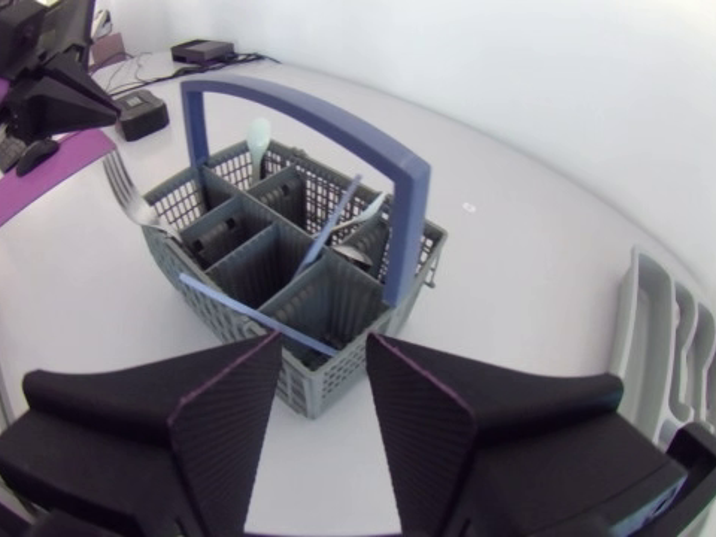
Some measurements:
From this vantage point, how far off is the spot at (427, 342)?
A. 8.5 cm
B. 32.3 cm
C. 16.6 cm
B
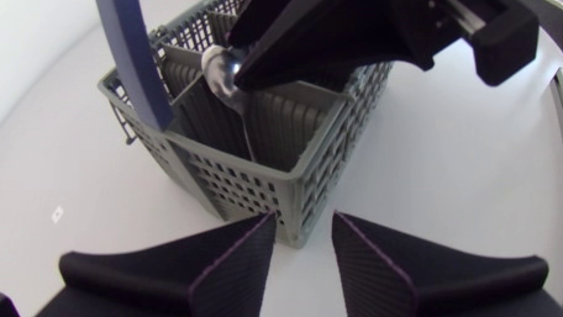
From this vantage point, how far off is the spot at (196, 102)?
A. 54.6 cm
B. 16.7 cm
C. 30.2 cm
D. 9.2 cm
B
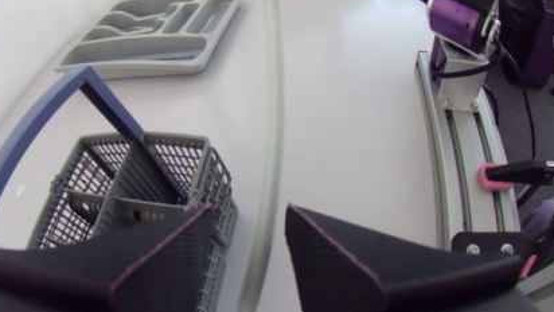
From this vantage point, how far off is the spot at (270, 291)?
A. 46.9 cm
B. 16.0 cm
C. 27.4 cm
C
